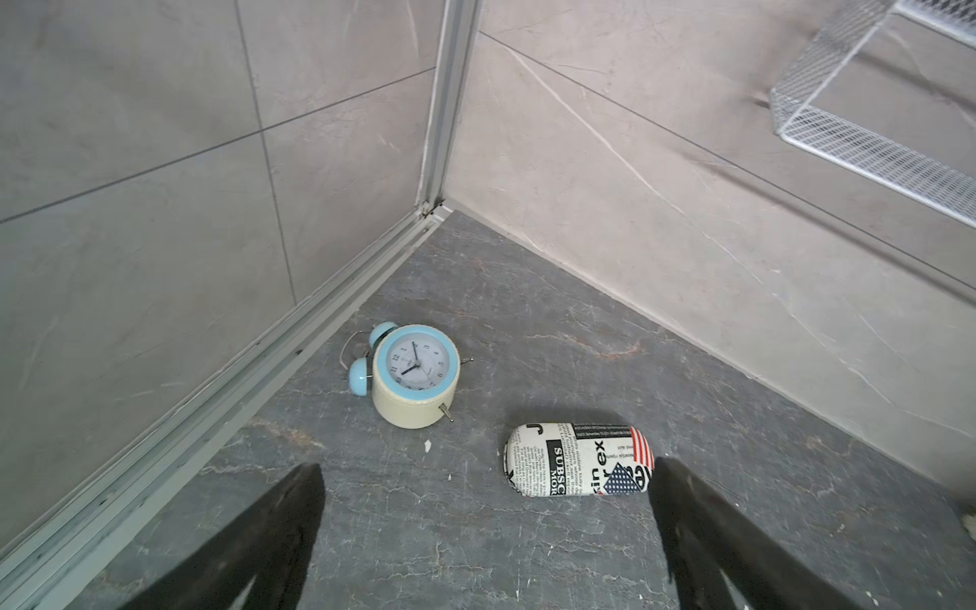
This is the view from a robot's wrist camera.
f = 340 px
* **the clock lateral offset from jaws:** Left: 7.0 centimeters.
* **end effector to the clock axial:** 20.9 centimeters.
